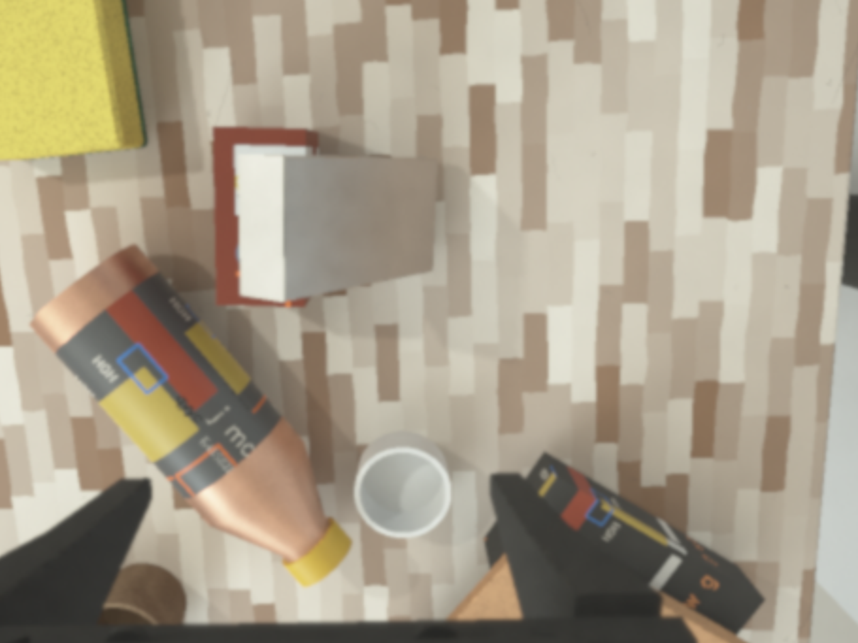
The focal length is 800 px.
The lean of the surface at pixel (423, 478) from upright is 90 degrees.
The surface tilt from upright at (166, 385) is 71 degrees.
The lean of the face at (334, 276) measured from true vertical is 33 degrees.
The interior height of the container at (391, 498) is 21mm.
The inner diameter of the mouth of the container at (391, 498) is 39mm.
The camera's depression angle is 78 degrees.
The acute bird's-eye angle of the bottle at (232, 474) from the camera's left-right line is 52 degrees.
